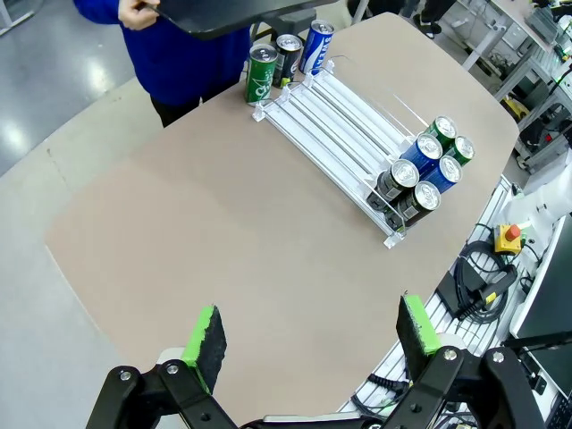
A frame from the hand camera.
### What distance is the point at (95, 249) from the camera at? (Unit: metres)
around 0.491m

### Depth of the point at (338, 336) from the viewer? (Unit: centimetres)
around 53.1cm

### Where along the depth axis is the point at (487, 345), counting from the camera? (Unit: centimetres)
around 73.3cm

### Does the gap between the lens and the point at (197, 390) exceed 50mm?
yes

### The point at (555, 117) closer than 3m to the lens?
yes

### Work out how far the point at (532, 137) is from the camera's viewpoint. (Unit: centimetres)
around 201.5cm

